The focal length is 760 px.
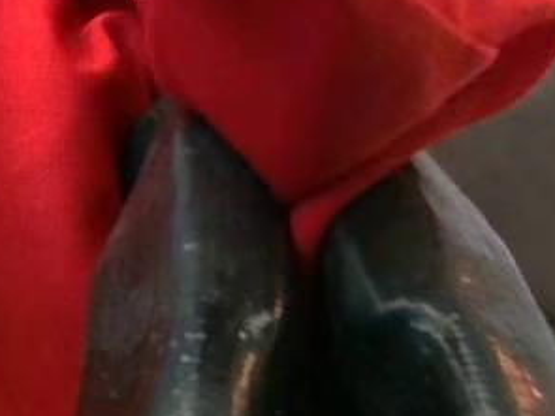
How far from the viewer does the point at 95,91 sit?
87 millimetres

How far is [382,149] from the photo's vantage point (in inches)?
2.47

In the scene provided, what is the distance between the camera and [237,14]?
0.059 metres

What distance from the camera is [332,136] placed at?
2.43 inches

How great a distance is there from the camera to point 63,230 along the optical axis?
0.081 metres

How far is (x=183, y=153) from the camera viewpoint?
2.45 inches

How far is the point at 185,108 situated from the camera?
0.066 meters
